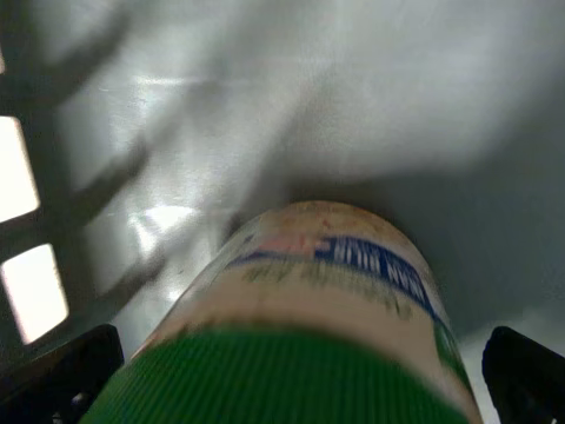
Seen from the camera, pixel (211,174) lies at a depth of 11.2 centimeters.
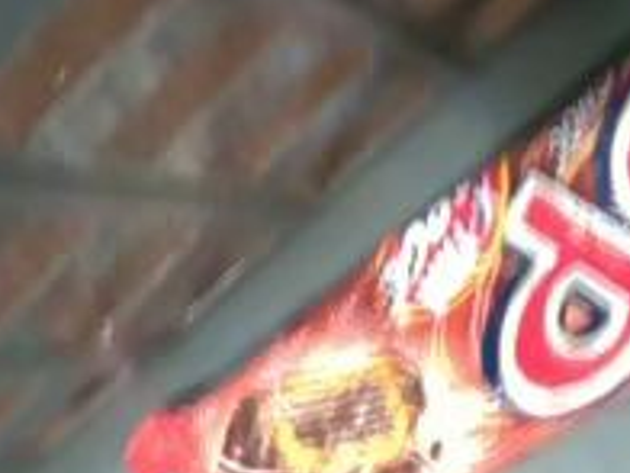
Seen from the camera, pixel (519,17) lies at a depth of 16.2 centimeters.
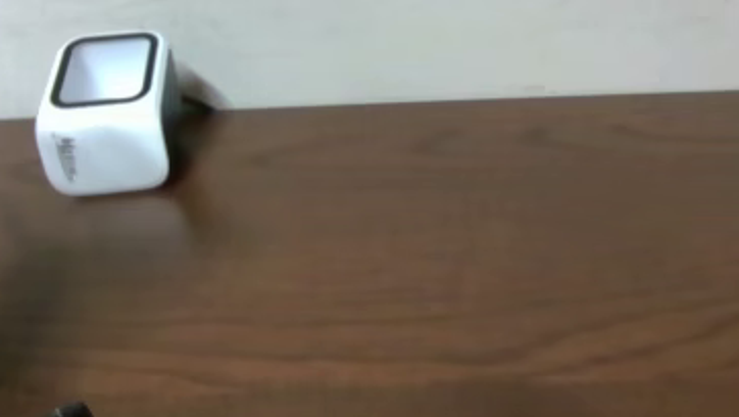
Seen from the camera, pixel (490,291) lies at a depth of 37.5 centimeters.
